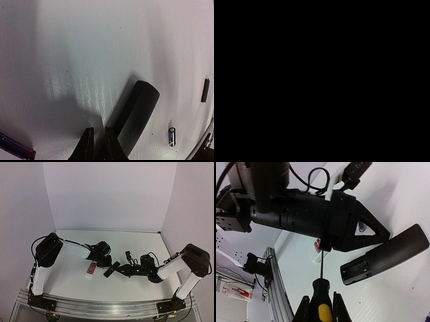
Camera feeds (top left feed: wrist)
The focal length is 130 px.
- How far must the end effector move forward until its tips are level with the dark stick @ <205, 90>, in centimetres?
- 12.6cm.
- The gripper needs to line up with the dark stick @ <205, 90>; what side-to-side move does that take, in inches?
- Right: 10.1in.
